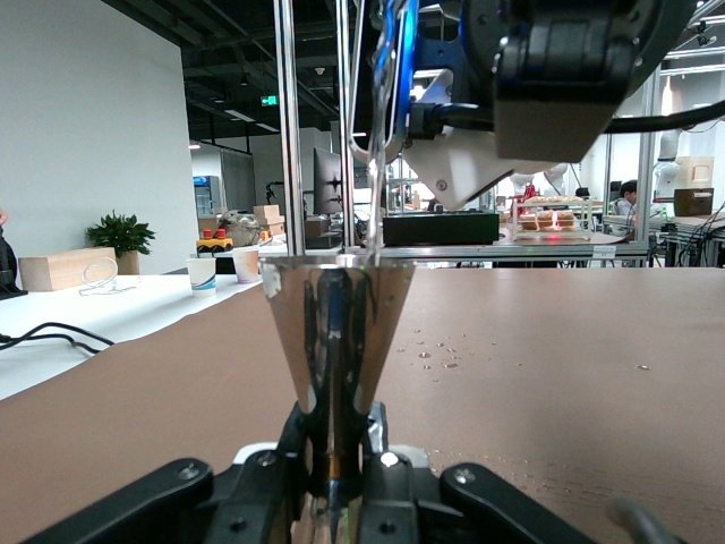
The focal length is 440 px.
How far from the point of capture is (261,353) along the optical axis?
1.922 feet

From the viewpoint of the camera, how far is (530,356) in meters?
0.535

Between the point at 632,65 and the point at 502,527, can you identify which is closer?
the point at 502,527

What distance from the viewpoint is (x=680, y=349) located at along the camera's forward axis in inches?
21.23

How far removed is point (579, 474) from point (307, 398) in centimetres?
26.8

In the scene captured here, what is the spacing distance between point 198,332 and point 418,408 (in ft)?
1.388

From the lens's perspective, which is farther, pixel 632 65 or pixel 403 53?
pixel 403 53

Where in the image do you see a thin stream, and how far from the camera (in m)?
[374,170], 0.176 m

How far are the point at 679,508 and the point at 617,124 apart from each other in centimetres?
24.1

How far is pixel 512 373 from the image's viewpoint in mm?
485

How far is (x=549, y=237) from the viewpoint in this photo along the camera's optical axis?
1946mm

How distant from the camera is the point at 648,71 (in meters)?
0.168

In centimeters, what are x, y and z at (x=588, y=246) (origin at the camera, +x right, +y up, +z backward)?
(88.0, 12.0, -172.8)

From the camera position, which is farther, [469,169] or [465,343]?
[465,343]

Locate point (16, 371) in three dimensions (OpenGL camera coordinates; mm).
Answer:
(-454, -122, -565)

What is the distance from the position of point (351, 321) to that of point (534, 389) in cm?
39.1

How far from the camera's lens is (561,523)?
93 mm

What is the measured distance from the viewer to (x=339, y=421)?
0.120m
